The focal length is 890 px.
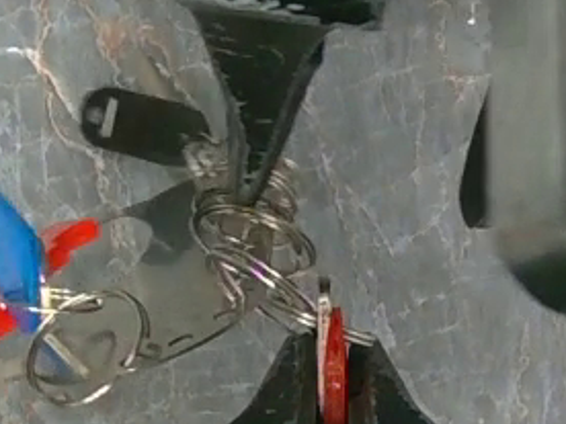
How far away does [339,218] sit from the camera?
0.36m

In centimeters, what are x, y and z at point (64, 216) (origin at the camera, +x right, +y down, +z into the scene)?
(-7.6, 0.2, 32.0)

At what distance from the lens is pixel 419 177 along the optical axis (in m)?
0.37

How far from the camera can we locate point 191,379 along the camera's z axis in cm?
34.1

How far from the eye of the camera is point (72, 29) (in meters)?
0.32

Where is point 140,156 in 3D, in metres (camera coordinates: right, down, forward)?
(-0.051, -0.020, 0.327)

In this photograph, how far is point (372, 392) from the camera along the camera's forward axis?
11.2 cm

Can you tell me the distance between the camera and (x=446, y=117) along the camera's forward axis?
374 millimetres

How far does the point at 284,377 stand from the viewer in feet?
0.40

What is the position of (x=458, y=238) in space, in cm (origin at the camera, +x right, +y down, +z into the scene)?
(7.6, 1.2, 38.0)

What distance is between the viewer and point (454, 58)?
0.37m

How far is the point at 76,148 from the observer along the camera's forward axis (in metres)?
0.32
